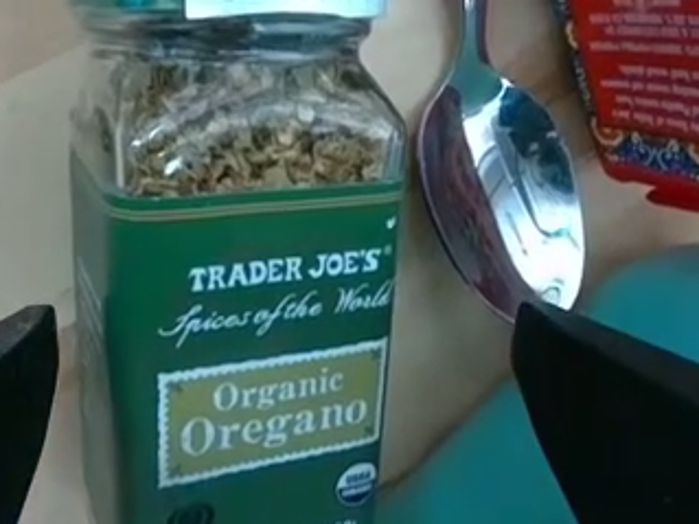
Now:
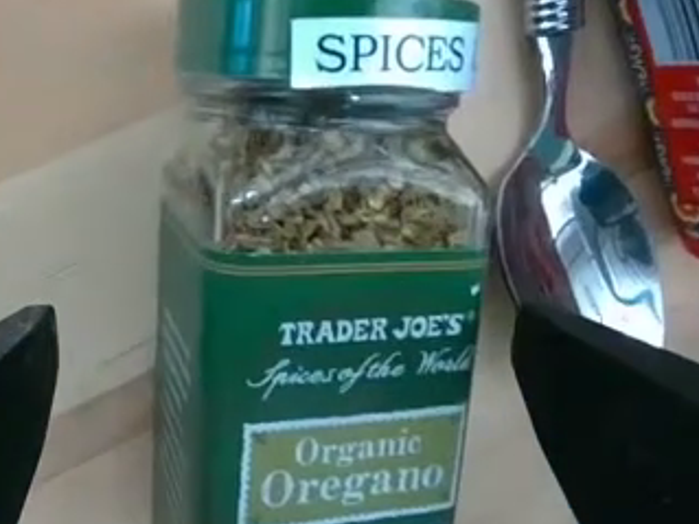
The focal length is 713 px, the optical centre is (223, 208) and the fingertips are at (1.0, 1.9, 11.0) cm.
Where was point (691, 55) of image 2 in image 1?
out of view
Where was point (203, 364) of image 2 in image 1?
[111, 315]
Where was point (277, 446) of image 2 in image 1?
[194, 393]
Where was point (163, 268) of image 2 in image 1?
[75, 216]
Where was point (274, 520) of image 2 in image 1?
[197, 468]
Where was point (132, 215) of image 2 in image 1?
[42, 161]
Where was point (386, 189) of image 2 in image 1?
[296, 124]
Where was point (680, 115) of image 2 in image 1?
[597, 37]
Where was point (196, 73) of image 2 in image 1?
[90, 7]
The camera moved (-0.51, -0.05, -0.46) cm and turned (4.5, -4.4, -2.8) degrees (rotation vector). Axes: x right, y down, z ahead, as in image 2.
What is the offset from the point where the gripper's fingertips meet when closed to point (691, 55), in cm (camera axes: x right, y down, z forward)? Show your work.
Same point in image 1: out of view, so can't triangulate
Depth ≈ 12.8 cm
Right of the camera = (x - centre x) · depth / focal length = (691 - 223) · 12.8 / 713 = 8.4 cm
Down from the camera = (y - centre y) · depth / focal length = (55 - 208) · 12.8 / 713 = -2.7 cm
Offset = (right, down, depth) - fingertips = (8.4, -2.7, 12.8) - (1.0, 1.9, 11.0) = (7.4, -4.6, 1.8) cm
Between the fingers? no
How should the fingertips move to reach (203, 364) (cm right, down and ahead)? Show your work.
Same point in image 1: (111, 315)
Lens distortion: small
With the camera's turn undone = (111, 315) rotated by (-4.5, 4.4, 2.8) degrees = (159, 367)
Disparity in x = 159 - 203 = -44 px
Pixels from centre = 159 - 223 = -64 px
Depth = (focal length · move right - pixels from centre · move ahead) / disparity = (713 · (-0.51) - (-64) · (-0.46)) / (-44) = (-363.63 - 29.44) / (-44) = -393.07 / (-44) = 8.9 cm
Right of the camera = (x - centre x) · depth / focal length = (203 - 223) · 8.9 / 713 = -0.2 cm
Down from the camera = (y - centre y) · depth / focal length = (364 - 208) · 8.9 / 713 = 1.9 cm
Offset = (right, down, depth) - fingertips = (-0.2, 1.9, 8.9) - (1.0, 1.9, 11.0) = (-1.2, 0.0, -2.1) cm
Between the fingers? yes
